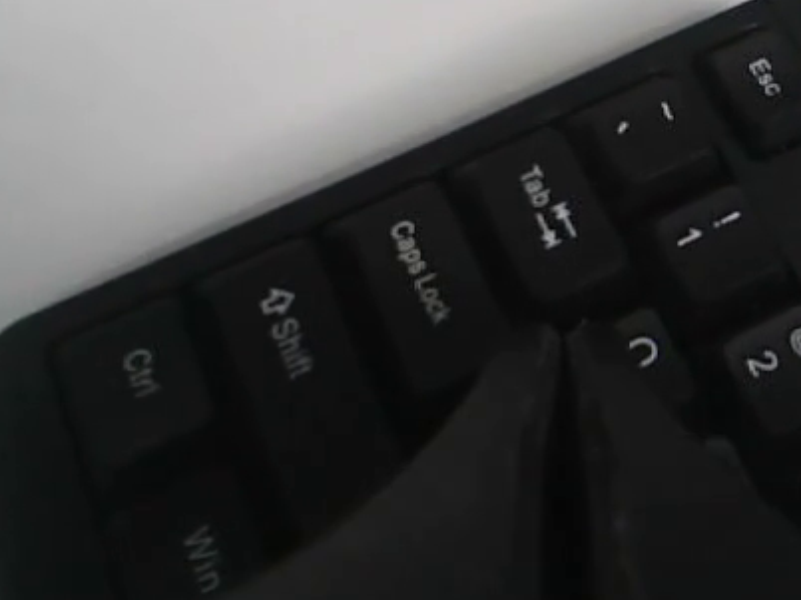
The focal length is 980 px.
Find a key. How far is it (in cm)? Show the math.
Location: (441, 315)
Opposite edges: (378, 314), (475, 262)
Apparent size = √((475 − 378)² + (314 − 262)²) = 110 px
Physical size ≈ 1.4 cm
Depth = focal length × physical size / apparent size = 980 × 1.4 / 110 = 12.5 cm
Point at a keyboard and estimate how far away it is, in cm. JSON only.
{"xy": [738, 196], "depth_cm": 13.7}
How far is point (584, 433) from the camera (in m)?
0.088
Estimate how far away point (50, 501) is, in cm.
12.5
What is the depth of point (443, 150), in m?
0.144
